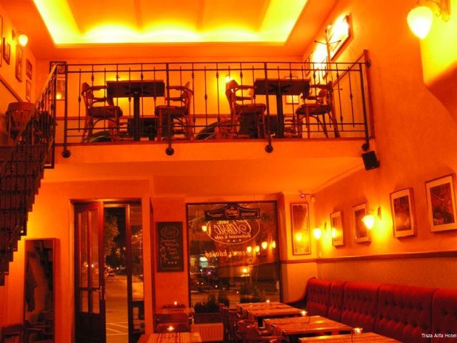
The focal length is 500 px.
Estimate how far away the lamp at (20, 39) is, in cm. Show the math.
Edges: (12, 36), (28, 42)
True span ≈ 24.9 cm
Apparent span = √((28 - 12)² + (42 - 36)²) = 17 px
Depth = focal length · true span / apparent span = 500 · 24.9 / 17 = 732.4 cm
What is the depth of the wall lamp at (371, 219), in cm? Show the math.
Edges: (364, 225), (381, 207)
True span ≈ 27.7 cm
Apparent span = √((381 - 364)² + (225 - 207)²) = 25 px
Depth = focal length · true span / apparent span = 500 · 27.7 / 25 = 554.0 cm
